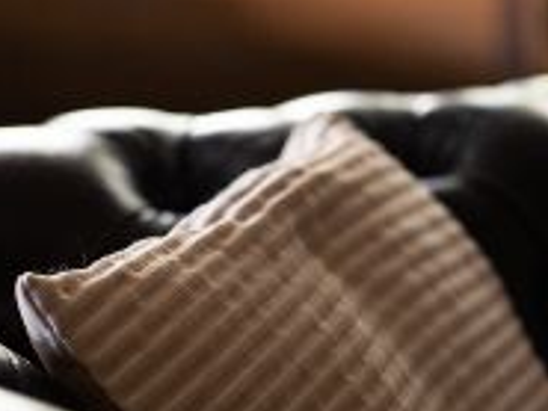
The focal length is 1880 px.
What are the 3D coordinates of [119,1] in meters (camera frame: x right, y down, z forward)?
(-0.21, -0.28, 2.67)

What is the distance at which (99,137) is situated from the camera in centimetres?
98

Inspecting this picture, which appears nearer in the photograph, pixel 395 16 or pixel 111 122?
pixel 111 122

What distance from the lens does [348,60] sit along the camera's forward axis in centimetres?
265

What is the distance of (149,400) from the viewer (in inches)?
26.7

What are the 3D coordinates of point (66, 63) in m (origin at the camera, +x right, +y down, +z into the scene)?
(-0.29, -0.20, 2.68)

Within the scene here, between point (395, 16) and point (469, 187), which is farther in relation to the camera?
point (395, 16)

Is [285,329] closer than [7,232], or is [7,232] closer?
[285,329]

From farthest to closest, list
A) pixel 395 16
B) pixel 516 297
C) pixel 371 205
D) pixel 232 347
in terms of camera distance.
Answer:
pixel 395 16 → pixel 516 297 → pixel 371 205 → pixel 232 347

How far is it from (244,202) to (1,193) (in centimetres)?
17

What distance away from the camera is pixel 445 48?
263 centimetres

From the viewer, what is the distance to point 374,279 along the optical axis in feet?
2.64

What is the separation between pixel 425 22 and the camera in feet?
8.65

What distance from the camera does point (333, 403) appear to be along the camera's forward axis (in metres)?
0.72

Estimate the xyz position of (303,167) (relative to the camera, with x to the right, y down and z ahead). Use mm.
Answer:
(13, -17, 832)

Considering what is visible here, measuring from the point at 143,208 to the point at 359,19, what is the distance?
1.74 m

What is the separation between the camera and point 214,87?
2.68 metres

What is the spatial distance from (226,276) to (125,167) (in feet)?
0.81

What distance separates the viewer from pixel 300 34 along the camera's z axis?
2651 mm

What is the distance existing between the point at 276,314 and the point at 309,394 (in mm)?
36

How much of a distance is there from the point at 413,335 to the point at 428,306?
0.03m

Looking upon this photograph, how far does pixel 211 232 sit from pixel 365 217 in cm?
10

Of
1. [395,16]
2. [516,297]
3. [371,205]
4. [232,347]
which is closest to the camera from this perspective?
[232,347]
